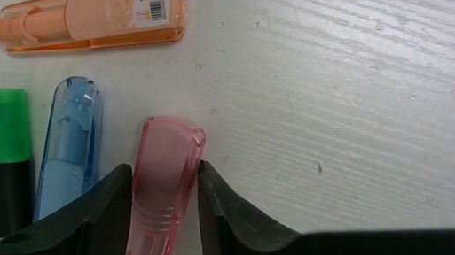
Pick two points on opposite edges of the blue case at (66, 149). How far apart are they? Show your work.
Actual size ~ 2.4 cm
Opposite edges: (45, 146), (98, 154)
Size in pixels = sqrt((98 - 45)**2 + (154 - 146)**2) = 54 px
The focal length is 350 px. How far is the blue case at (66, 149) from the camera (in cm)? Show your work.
Distance = focal length * actual size / size in pixels = 350 * 2.4 / 54 = 15.6 cm
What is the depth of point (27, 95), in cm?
16.1
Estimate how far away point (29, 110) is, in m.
0.161
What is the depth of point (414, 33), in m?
0.134
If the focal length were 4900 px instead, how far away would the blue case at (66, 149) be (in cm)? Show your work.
Distance = focal length * actual size / size in pixels = 4900 * 2.4 / 54 = 217.8 cm
